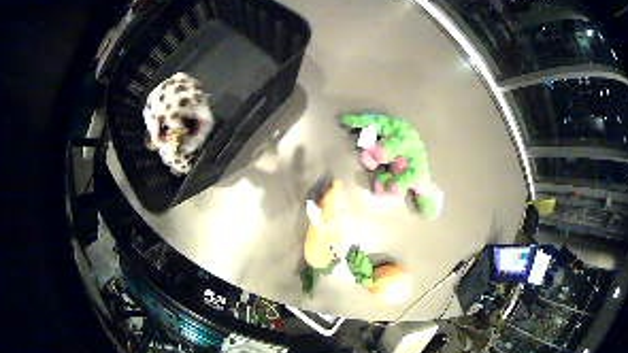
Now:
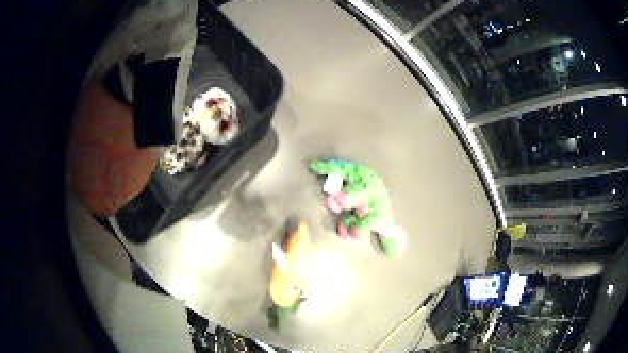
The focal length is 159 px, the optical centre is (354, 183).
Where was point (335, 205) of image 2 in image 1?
[370, 160]
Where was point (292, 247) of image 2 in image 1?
[326, 206]
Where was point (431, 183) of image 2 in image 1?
[466, 143]
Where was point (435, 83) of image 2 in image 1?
[462, 44]
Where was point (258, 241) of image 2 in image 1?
[291, 200]
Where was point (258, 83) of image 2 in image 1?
[280, 38]
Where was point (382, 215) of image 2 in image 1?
[418, 172]
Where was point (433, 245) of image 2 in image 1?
[467, 209]
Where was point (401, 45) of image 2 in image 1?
[421, 5]
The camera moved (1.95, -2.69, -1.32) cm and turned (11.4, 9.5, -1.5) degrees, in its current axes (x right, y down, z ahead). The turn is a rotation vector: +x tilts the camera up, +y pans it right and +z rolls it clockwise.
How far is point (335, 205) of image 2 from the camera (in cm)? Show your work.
Same point in image 1: (370, 160)
Lens distortion: small
Without the rotation = (370, 160) rotated by (-11.4, -9.5, 1.5) degrees = (344, 192)
Disparity in y = 192 - 205 = -13 px
Pixels from centre = 192 - 183 = 9 px
Depth = (focal length * move down - pixels from centre * move ahead) / disparity = (159 * (-2.69) - 9 * (-1.32)) / (-13) = (-427.71 - (-11.88)) / (-13) = -415.83 / (-13) = 32.0 cm
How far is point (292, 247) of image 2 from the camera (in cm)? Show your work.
Same point in image 1: (326, 206)
Lens distortion: too large to triangulate
Depth by eye ≈ 24.7 cm
